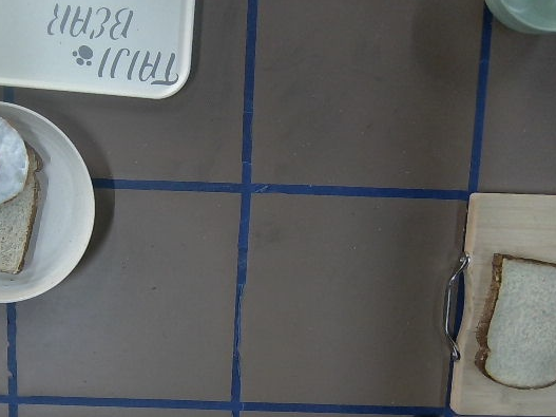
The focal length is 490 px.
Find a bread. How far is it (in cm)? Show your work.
Pixel: (518, 328)
Edges: (517, 258), (517, 387)
Apparent size = 387 - 258 = 129 px
Real size ~ 13.7 cm
Distance from the camera = focal length * real size / apparent size = 490 * 13.7 / 129 = 52.0 cm
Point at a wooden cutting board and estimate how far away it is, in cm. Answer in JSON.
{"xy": [515, 224], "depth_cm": 50.4}
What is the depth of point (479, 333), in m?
0.512
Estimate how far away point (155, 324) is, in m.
0.526
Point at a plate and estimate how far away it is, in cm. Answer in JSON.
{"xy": [65, 212], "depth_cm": 50.6}
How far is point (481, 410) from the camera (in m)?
0.530
